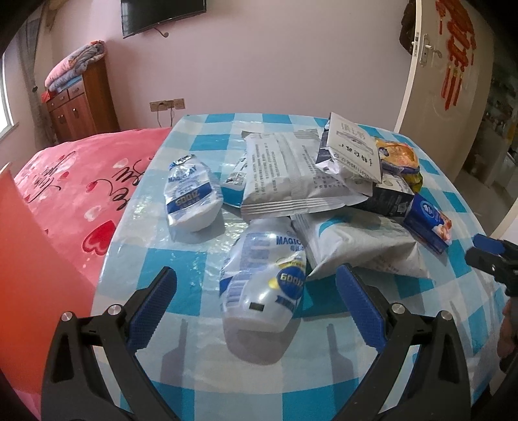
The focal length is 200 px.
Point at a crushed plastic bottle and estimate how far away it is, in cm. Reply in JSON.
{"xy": [264, 278], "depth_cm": 11.6}
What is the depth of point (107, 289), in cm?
12.4
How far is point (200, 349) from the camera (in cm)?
10.7
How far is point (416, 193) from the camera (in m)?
0.199
